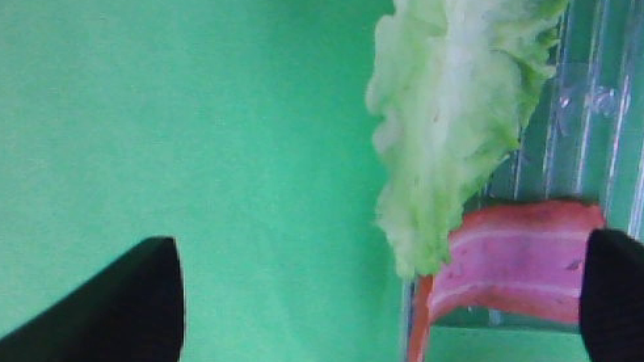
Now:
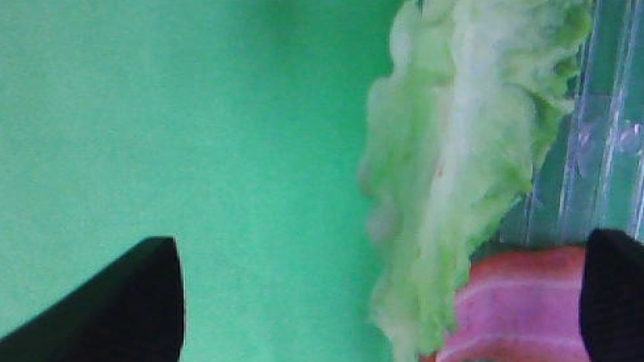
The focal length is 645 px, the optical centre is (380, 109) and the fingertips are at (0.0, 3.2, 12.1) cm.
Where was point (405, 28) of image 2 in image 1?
out of view
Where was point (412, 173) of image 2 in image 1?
[412, 105]
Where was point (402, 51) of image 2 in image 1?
out of view
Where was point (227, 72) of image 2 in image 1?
[247, 43]
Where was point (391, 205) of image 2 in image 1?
[395, 123]
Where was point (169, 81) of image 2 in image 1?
[195, 51]
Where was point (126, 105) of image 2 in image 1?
[156, 72]
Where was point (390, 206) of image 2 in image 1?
[394, 124]
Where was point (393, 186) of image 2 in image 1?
[397, 109]
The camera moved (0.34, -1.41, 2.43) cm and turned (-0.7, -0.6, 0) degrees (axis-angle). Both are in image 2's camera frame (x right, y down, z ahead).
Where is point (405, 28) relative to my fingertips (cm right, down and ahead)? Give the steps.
In image 1: out of view, so can't triangulate
Depth ≈ 11.1 cm
Right of the camera = (x - centre x) * depth / focal length = (405 - 380) * 11.1 / 645 = 0.4 cm
Down from the camera = (y - centre y) * depth / focal length = (28 - 109) * 11.1 / 645 = -1.4 cm
Offset = (right, down, depth) - fingertips = (0.4, -1.4, 11.1) - (0.0, 3.2, 12.1) = (0.4, -4.6, -1.0) cm
Between the fingers? no
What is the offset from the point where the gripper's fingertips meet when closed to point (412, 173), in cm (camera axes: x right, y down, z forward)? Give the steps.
In image 1: (412, 105)
Lens distortion: small
Without the rotation = (412, 105) rotated by (0.7, 0.6, 0) degrees = (419, 97)
Shift in y = 97 - 173 = -76 px
Pixels from centre = 97 - 109 = -12 px
Depth = (focal length * move down - pixels from centre * move ahead) / shift = (645 * (-1.41) - (-12) * 2.43) / (-76) = (-909.45 - (-29.16)) / (-76) = -880.29 / (-76) = 11.6 cm
Right of the camera = (x - centre x) * depth / focal length = (412 - 380) * 11.6 / 645 = 0.6 cm
Down from the camera = (y - centre y) * depth / focal length = (173 - 109) * 11.6 / 645 = 1.2 cm
Offset = (right, down, depth) - fingertips = (0.6, 1.2, 11.6) - (0.0, 3.2, 12.1) = (0.6, -2.0, -0.5) cm
Between the fingers? no
